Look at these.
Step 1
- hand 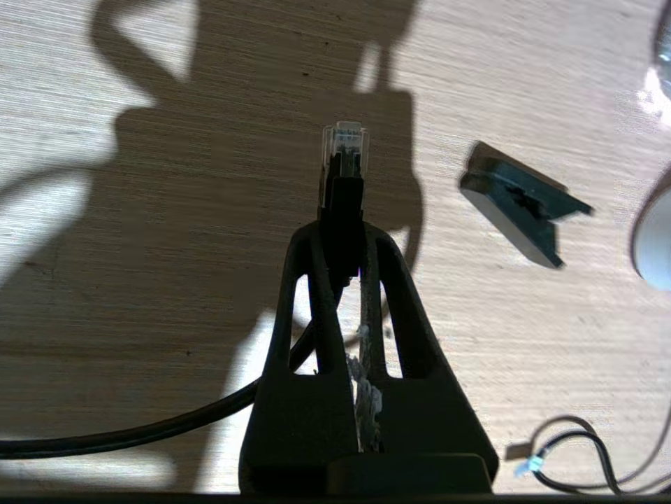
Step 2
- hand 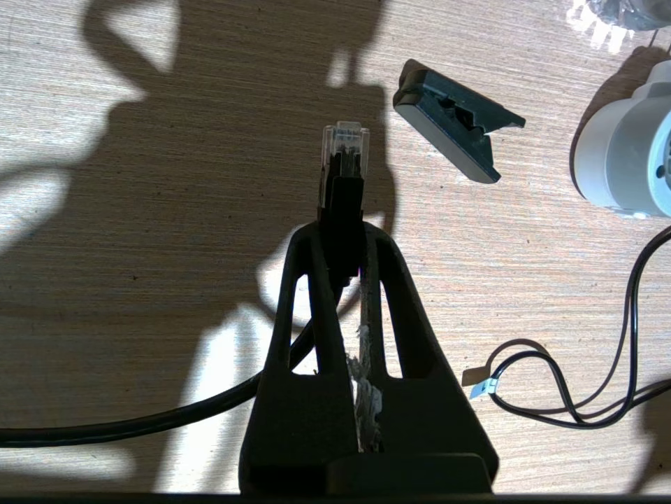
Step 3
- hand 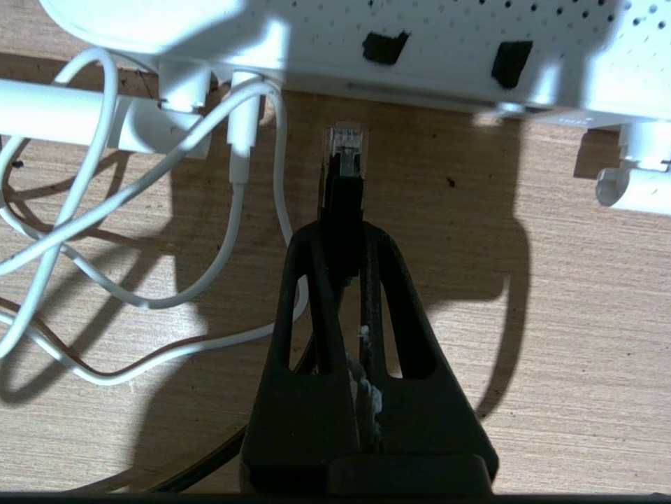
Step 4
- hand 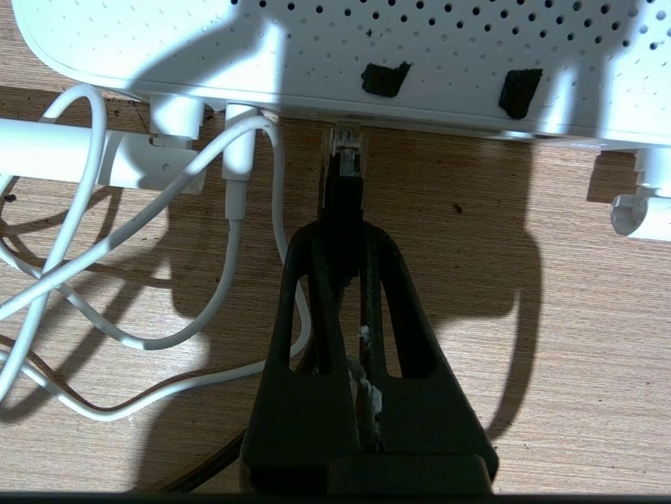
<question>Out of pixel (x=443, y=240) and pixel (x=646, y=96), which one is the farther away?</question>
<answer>pixel (x=443, y=240)</answer>
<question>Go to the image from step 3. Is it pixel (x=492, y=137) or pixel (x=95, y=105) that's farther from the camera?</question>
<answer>pixel (x=492, y=137)</answer>
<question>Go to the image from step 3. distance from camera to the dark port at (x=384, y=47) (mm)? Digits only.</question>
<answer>112</answer>
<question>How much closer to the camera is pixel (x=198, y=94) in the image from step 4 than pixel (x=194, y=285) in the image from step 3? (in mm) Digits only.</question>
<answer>28</answer>
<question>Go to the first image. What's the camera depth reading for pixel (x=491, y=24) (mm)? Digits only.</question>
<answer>182</answer>
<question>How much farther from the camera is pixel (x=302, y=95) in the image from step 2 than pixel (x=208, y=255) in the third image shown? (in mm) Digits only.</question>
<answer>38</answer>
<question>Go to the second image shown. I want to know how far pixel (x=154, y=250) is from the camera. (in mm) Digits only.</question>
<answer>180</answer>
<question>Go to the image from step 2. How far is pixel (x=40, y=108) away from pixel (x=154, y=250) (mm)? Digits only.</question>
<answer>66</answer>
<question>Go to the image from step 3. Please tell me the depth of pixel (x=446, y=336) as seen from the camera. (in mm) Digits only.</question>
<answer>155</answer>
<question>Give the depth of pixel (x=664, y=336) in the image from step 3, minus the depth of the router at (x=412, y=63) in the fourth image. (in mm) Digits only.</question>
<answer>55</answer>
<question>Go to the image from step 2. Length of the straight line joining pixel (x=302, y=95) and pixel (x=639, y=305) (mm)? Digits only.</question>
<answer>226</answer>
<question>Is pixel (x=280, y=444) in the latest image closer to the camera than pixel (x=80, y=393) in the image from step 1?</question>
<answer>Yes.</answer>
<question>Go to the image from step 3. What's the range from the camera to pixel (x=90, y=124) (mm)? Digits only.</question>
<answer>120</answer>
